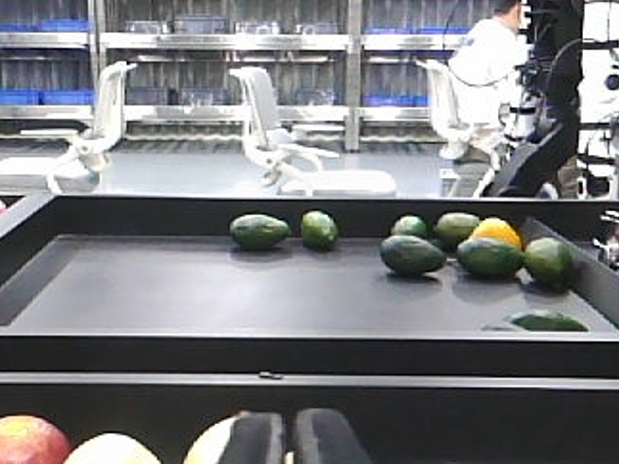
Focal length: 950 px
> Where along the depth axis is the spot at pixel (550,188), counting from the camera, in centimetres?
242.9 cm.
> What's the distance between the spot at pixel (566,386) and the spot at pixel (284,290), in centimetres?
54.2 cm.
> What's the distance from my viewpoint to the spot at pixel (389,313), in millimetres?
1190 mm.
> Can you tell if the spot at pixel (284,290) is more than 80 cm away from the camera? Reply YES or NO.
YES.
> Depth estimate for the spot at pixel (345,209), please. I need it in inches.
62.4 in.
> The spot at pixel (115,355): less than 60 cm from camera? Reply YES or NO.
NO.
